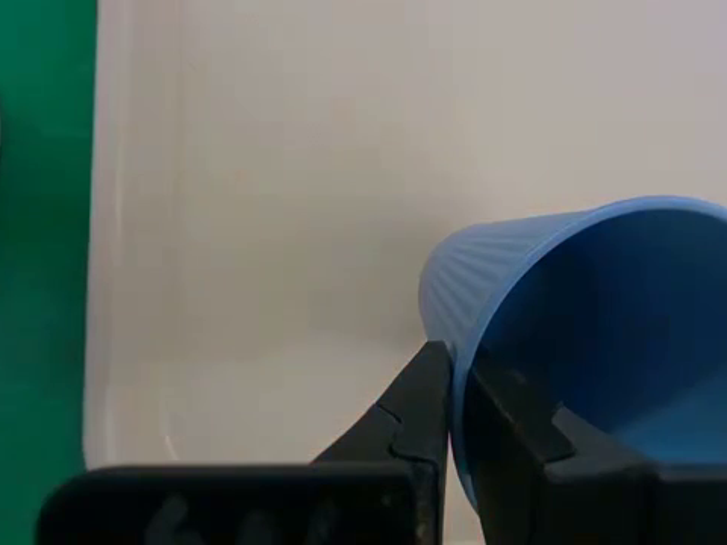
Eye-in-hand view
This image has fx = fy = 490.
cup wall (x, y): (603, 333)
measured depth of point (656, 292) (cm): 13.9
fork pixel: no fork visible
